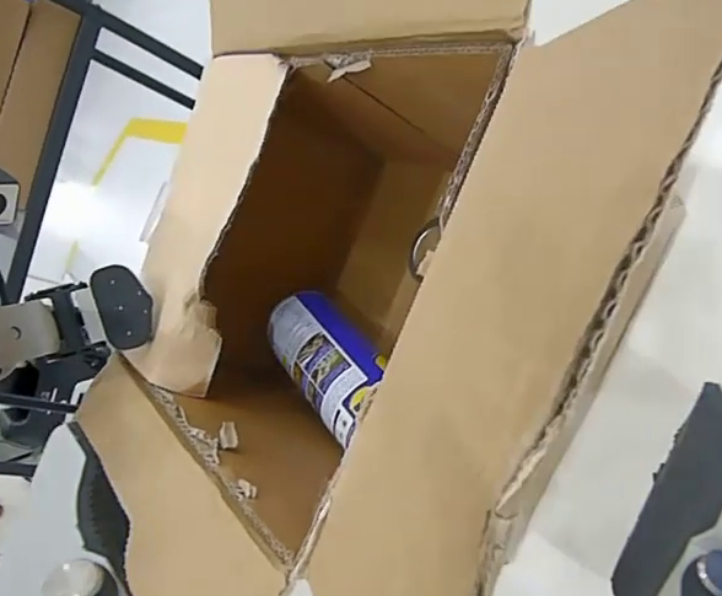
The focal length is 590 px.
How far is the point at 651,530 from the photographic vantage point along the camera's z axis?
8.3 cm

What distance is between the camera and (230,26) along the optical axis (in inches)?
17.03

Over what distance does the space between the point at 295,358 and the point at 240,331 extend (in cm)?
9.6

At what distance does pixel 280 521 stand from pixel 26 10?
0.94m

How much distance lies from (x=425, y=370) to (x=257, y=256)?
327mm

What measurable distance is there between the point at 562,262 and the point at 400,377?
88 mm

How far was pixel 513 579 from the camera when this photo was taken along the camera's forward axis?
1.141 ft

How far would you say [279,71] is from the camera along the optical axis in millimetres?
379

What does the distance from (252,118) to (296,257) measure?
160 millimetres

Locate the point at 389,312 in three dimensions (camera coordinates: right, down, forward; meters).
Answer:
(0.024, 0.018, 0.483)

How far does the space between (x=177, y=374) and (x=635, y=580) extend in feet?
1.23

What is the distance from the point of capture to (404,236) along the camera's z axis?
0.49m

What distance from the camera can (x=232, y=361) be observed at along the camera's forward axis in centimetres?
52.4

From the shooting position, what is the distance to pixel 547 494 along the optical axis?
1.130 ft

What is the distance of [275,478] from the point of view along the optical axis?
1.138 feet

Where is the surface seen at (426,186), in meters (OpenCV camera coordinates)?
(0.054, -0.085, 0.490)

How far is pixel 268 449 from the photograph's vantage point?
38.6 cm

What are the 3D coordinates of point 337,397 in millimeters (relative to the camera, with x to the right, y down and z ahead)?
(-15, 72, 403)
